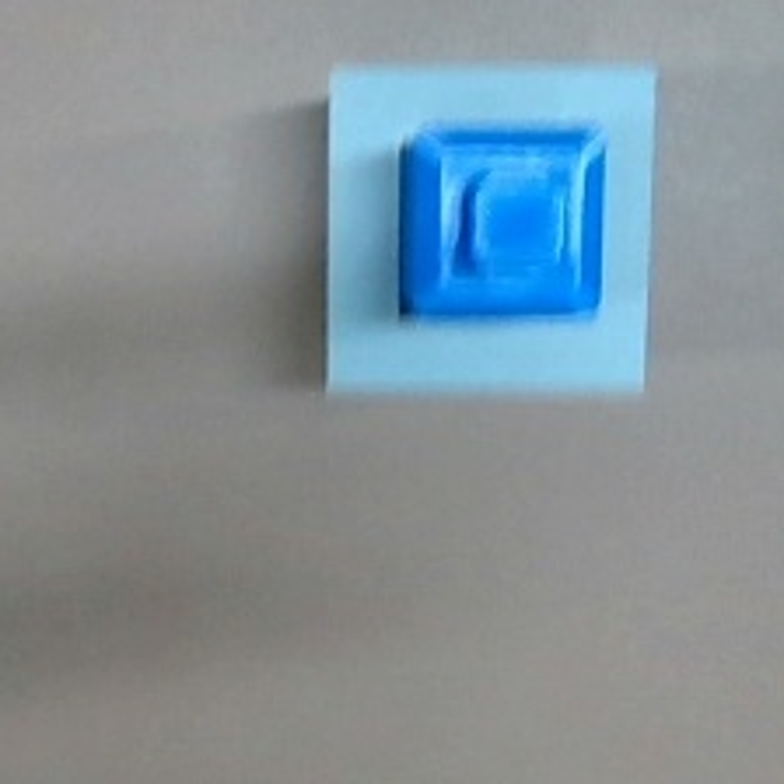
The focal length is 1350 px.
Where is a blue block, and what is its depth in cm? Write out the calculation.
Location: (477, 299)
Edge pixels: (490, 68), (490, 390)
Size in the image = 390 - 68 = 322 px
True size ≈ 9.2 cm
Distance from the camera = focal length · true size / size in the image = 1350 · 9.2 / 322 = 38.6 cm
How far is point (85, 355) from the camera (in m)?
0.471
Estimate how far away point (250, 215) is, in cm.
46.2
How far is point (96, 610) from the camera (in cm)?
48.6
